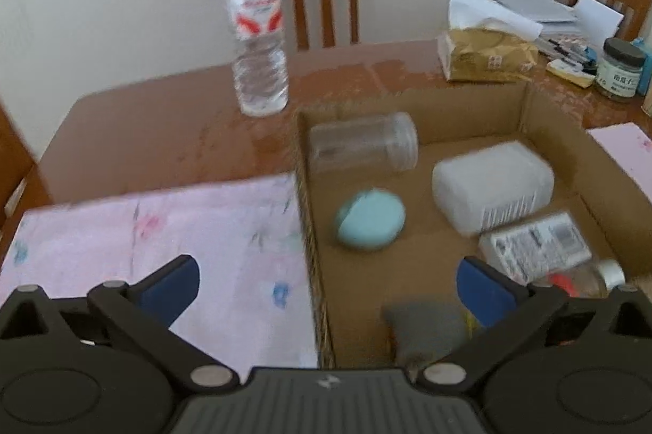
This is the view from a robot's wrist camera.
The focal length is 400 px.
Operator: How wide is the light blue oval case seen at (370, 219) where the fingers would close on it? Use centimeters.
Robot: 5.1
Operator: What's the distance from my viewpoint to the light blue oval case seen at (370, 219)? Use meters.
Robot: 0.289
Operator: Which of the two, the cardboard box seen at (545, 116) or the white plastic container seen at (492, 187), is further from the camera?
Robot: cardboard box
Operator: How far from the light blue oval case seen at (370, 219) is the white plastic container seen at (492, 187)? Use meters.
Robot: 0.095
